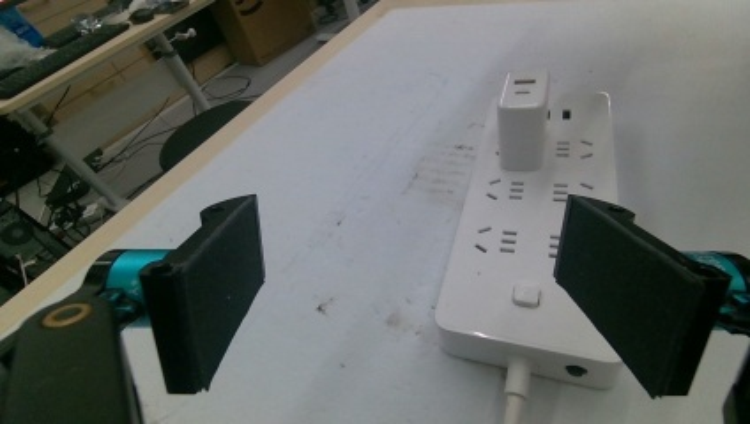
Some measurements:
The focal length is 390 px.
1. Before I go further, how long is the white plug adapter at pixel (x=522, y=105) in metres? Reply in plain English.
Around 0.062 m, longest side.
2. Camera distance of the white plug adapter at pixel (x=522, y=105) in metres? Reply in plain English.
0.224 m, roughly.
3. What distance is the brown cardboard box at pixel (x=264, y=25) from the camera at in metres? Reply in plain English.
Its depth is about 2.440 m.
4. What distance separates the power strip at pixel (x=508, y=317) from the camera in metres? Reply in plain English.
Looks like 0.187 m.
